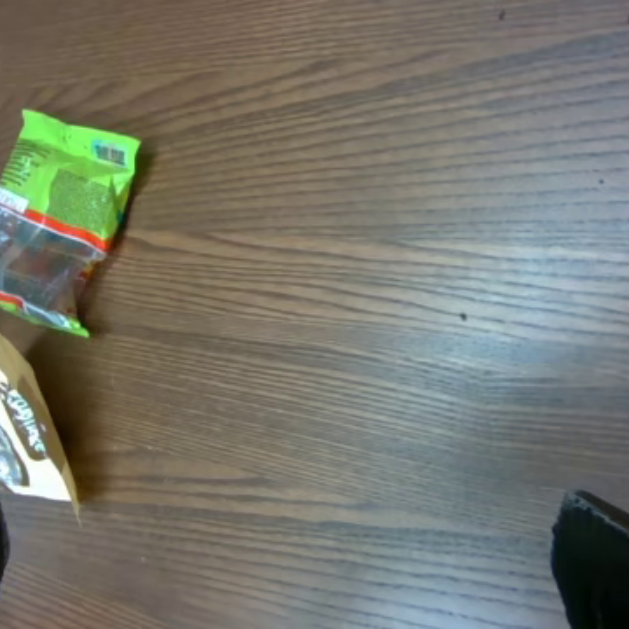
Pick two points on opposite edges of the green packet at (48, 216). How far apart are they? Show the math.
Physical size ≈ 15.4 cm
Edges: (20, 314), (75, 126)
Apparent size = √((75 − 20)² + (314 − 126)²) = 196 px
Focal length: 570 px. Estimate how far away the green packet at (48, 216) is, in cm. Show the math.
Distance from the camera = focal length × physical size ÷ apparent size = 570 × 15.4 ÷ 196 = 44.8 cm
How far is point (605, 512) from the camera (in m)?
0.082
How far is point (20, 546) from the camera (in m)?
0.475
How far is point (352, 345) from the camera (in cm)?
36.4
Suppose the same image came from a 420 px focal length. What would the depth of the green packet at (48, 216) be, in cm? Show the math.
Distance from the camera = focal length × physical size ÷ apparent size = 420 × 15.4 ÷ 196 = 33.0 cm
